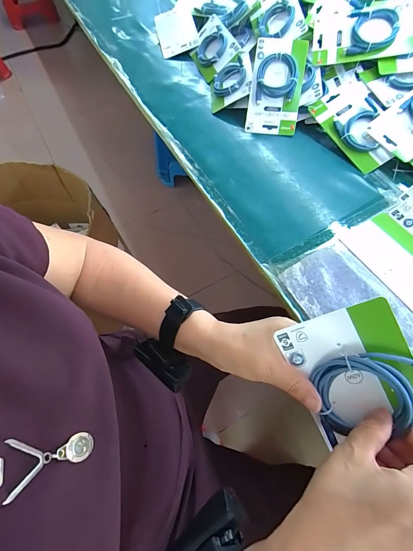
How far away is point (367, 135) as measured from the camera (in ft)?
1.680

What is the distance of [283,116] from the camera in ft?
1.831

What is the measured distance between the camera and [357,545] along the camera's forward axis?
18.2cm

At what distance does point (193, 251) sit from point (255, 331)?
1.081m

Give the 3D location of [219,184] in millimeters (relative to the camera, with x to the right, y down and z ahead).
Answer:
(24, -167, 511)

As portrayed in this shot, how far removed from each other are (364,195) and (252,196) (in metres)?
0.193

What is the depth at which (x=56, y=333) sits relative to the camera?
0.675 ft

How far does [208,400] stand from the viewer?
530 mm

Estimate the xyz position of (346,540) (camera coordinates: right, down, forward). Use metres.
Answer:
(0.093, 0.175, 0.184)

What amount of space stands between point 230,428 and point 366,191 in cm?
84.4

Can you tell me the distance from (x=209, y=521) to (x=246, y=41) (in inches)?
34.41

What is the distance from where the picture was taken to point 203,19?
73.0 centimetres

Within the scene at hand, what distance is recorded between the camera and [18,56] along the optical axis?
2.051 metres

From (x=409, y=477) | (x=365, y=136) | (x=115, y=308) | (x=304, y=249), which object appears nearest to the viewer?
(x=409, y=477)

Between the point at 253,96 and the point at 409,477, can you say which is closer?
the point at 409,477

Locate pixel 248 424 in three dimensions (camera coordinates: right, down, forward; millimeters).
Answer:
(144, 513, 961)

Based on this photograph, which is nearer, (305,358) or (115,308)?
(305,358)

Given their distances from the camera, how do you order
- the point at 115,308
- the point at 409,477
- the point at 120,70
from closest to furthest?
the point at 409,477 → the point at 115,308 → the point at 120,70

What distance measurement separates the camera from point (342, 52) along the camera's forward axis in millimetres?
541

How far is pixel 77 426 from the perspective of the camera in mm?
208

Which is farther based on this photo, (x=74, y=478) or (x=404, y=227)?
(x=404, y=227)

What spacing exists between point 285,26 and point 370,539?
80.0 cm

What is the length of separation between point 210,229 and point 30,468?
121.2 cm
